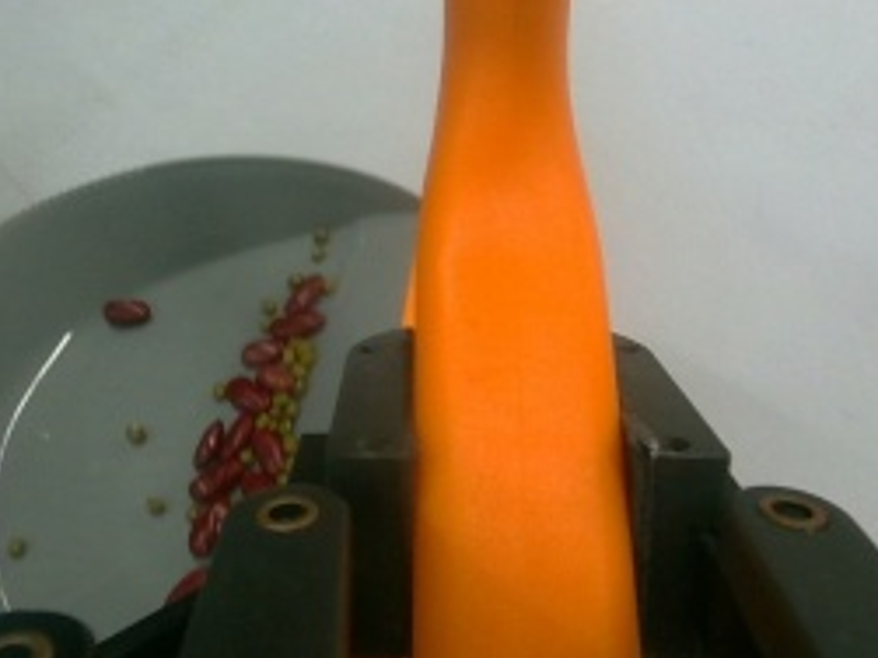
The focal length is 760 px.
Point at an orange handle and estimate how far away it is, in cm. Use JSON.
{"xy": [526, 614], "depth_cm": 7.4}
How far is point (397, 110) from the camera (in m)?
0.286
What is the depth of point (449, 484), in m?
0.080
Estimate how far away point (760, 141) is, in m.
0.251
